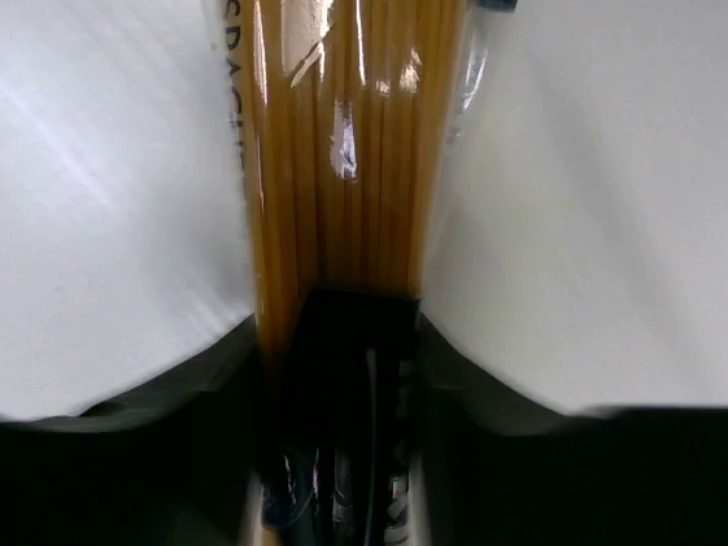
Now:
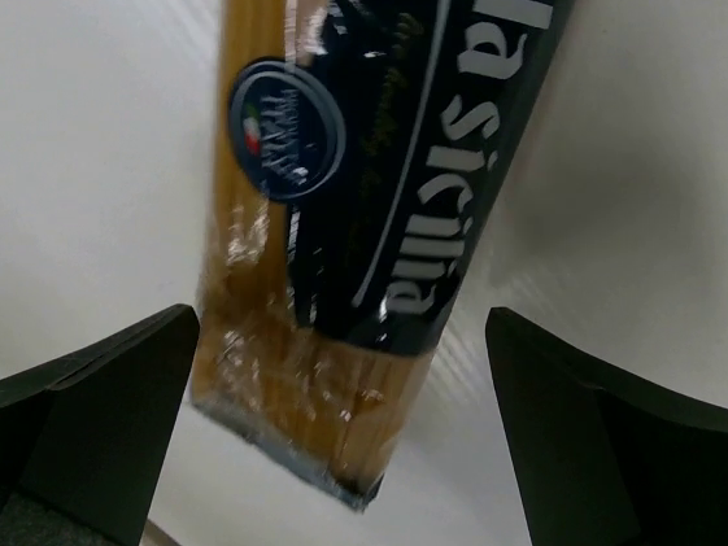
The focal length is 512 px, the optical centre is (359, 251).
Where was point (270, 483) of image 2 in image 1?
out of view
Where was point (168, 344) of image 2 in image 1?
on the gripper
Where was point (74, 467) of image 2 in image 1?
on the gripper
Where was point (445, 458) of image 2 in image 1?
out of view
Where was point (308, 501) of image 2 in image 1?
out of view
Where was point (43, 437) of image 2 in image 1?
on the gripper
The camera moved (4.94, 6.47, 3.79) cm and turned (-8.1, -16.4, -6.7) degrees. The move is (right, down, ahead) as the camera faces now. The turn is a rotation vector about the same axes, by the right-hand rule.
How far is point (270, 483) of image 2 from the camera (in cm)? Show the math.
Match in image 1: out of view, so can't triangulate
Depth ≈ 22.4 cm
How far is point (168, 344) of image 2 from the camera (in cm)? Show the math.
Match in image 1: it moves with the camera, so can't triangulate
Depth ≈ 12.9 cm
